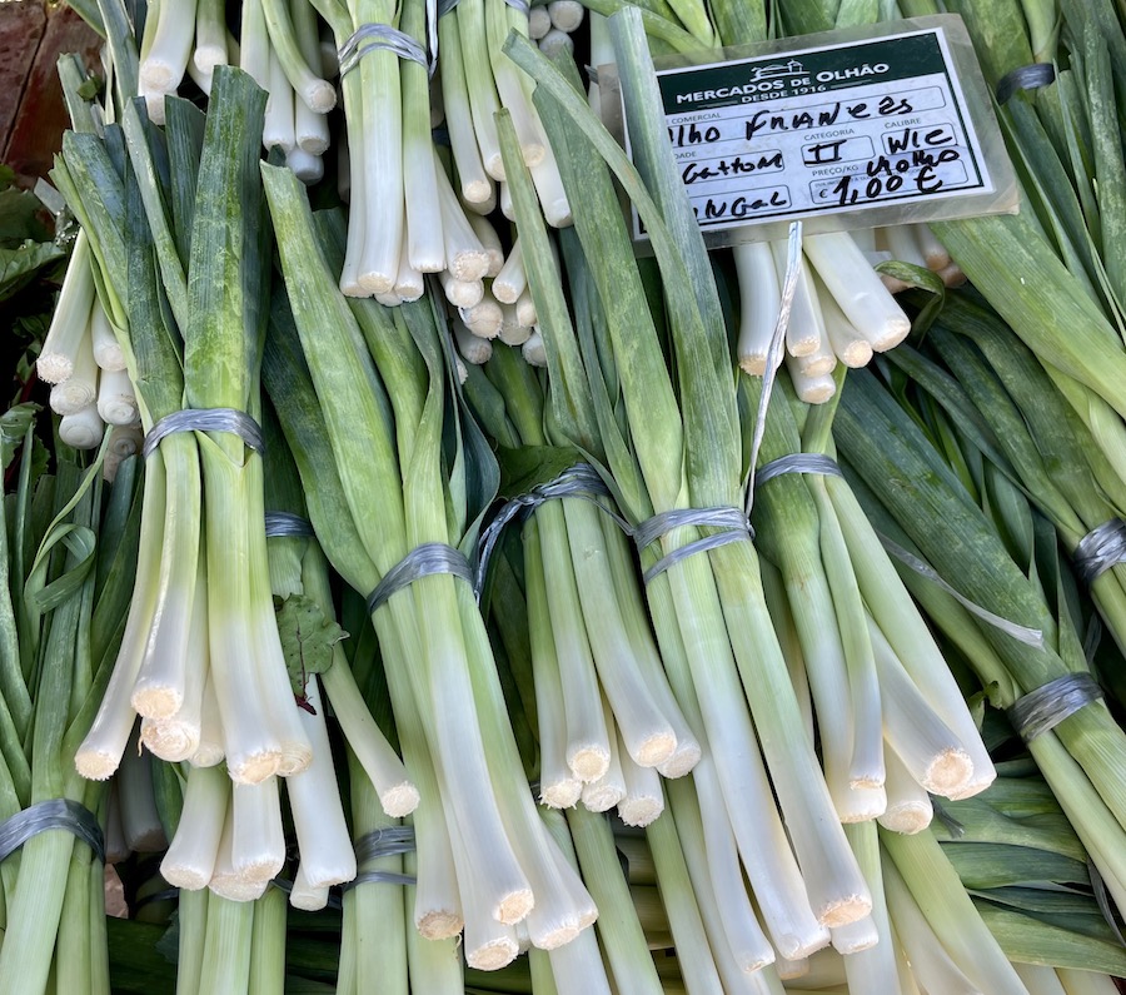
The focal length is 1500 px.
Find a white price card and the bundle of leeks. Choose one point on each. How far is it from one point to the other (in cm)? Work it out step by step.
White price card: at (836, 132), depth ≈ 92.4 cm
Bundle of leeks: at (696, 484), depth ≈ 79.7 cm
Difference across the image ≈ 23.9 cm
Depth difference = 92.4 - 79.7 = 12.7 cm
Total distance = √(difference across the image² + depth difference²) = √(23.9² + 12.7²) = 27.1 cm
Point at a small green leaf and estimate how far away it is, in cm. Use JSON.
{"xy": [305, 638], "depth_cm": 79.1}
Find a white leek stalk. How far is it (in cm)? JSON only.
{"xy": [547, 695], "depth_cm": 78.6}
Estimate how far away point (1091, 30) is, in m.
0.935
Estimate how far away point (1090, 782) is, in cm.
81.3
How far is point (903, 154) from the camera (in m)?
0.912
